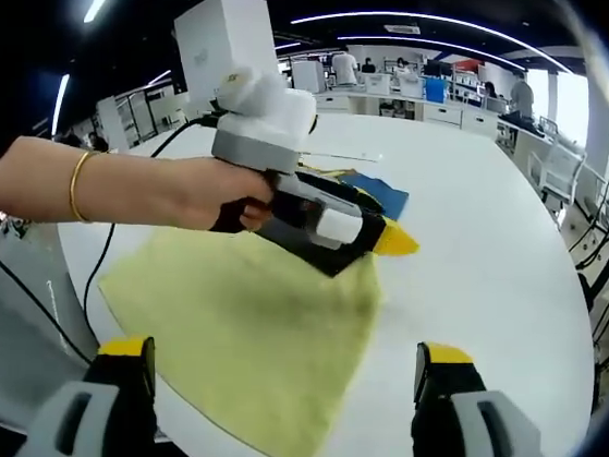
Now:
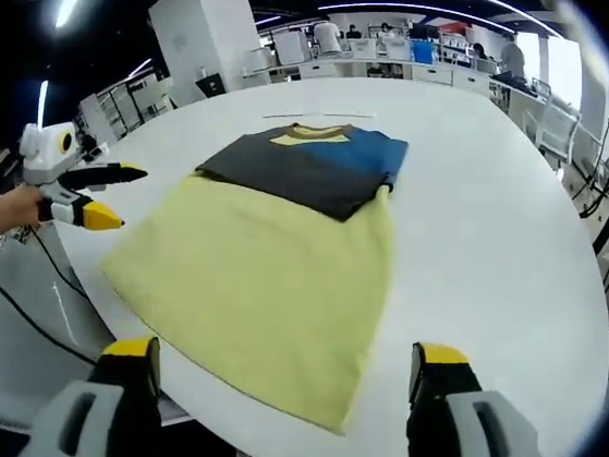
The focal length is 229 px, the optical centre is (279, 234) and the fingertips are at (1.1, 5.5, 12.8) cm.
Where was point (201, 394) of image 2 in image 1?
[178, 419]
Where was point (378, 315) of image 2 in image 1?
[353, 370]
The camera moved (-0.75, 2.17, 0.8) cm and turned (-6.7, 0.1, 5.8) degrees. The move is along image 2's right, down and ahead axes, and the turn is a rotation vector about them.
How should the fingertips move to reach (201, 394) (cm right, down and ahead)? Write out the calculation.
Same point in image 1: (178, 419)
Lens distortion: too large to triangulate
Depth ≈ 13.7 cm
Right of the camera ≈ -6.1 cm
Down from the camera ≈ 12.2 cm
Offset = (right, down, depth) - fingertips = (-6.1, 12.2, 13.7) - (1.1, 5.5, 12.8) = (-7.2, 6.7, 0.9) cm
Would closing now pinch that exact spot? no
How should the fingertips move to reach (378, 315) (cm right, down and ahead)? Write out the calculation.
Same point in image 1: (353, 370)
Lens distortion: too large to triangulate
Depth ≈ 15.3 cm
Right of the camera ≈ 7.4 cm
Down from the camera ≈ 6.1 cm
Offset = (right, down, depth) - fingertips = (7.4, 6.1, 15.3) - (1.1, 5.5, 12.8) = (6.3, 0.6, 2.5) cm
Would closing now pinch that exact spot? no
